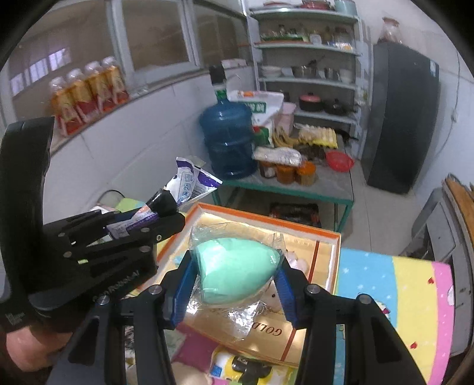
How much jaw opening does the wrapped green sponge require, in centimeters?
4.7
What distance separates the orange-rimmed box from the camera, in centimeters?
29.1
